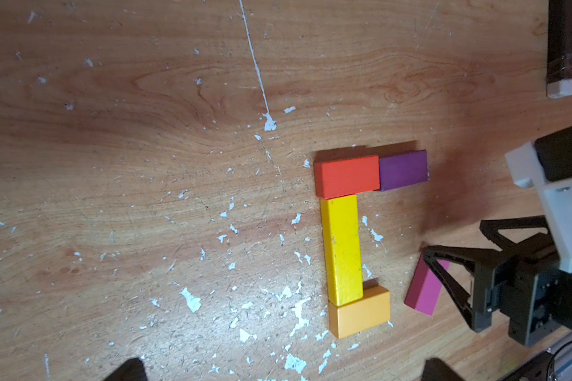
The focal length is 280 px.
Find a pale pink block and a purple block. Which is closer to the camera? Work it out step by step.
Pale pink block: pixel (424, 288), depth ~ 29.0 cm
Purple block: pixel (402, 169), depth ~ 26.3 cm
Depths: 26.3 < 29.0
Closer: purple block
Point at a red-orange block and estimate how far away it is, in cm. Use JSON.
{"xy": [343, 177], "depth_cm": 23.8}
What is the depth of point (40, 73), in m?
0.163
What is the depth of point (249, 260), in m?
0.226
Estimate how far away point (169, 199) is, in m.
0.198
